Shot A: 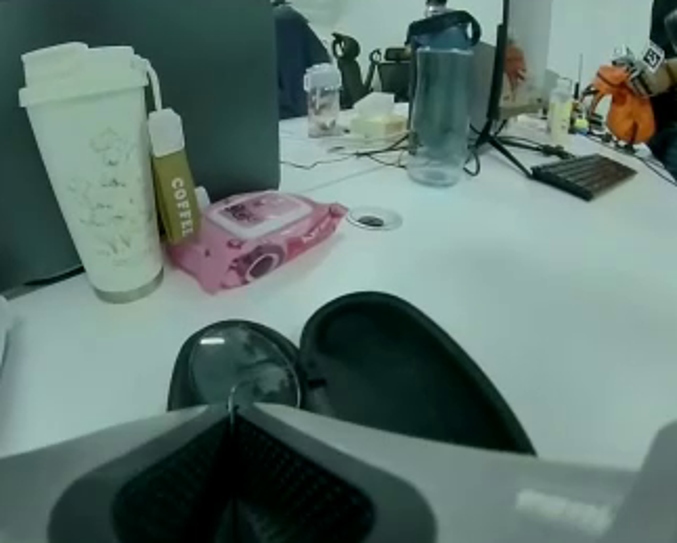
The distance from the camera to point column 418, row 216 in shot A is 0.41 meters.
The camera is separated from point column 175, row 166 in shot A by 0.19 meters.
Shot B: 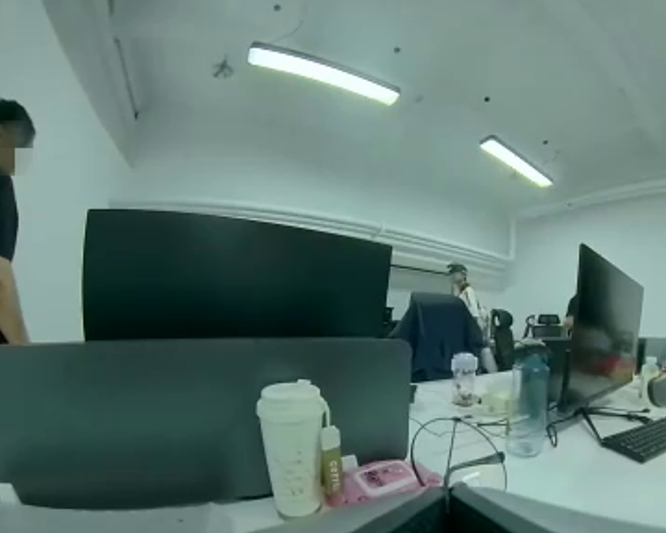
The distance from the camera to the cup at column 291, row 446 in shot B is 0.31 meters.
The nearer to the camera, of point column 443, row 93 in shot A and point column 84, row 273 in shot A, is point column 84, row 273 in shot A.
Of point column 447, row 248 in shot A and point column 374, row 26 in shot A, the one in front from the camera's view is point column 447, row 248 in shot A.
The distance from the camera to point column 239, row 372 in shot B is 0.39 meters.
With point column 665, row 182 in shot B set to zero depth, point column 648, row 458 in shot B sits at -1.42 meters.
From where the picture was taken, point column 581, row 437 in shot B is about 0.40 meters away.
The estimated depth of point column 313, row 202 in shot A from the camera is 0.33 meters.
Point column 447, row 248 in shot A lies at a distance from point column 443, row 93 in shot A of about 0.25 meters.
